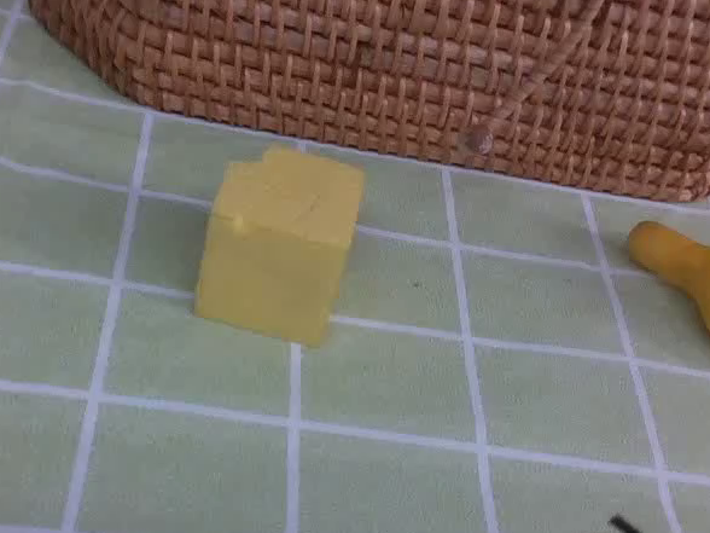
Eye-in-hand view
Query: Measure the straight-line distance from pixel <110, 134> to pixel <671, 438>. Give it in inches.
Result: Around 7.1 in.
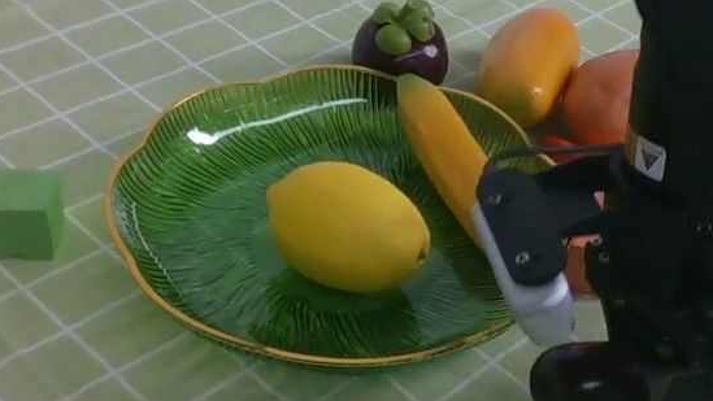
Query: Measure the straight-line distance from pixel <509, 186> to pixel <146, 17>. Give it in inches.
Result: Around 17.1 in.
